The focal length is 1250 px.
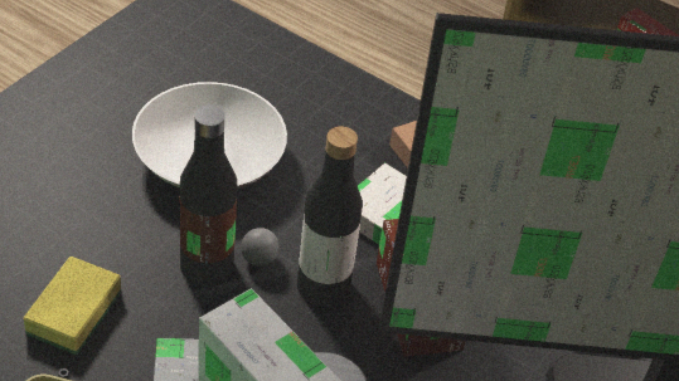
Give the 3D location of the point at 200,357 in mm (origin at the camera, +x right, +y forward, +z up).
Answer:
(-114, 1024, -137)

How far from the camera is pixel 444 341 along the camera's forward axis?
4.382ft

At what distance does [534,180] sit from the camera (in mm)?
1045

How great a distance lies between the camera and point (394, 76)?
2.620 meters

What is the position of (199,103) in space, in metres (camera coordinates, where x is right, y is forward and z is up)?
(-0.174, 1.556, 0.108)

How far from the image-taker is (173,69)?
1.631 metres

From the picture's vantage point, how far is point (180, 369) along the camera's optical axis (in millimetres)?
1272

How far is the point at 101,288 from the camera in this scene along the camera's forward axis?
1.333 meters

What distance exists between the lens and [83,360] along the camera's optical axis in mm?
1302

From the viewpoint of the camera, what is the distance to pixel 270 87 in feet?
5.327

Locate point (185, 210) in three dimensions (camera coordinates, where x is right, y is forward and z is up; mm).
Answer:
(-161, 1310, -21)

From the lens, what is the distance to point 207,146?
125.0 cm
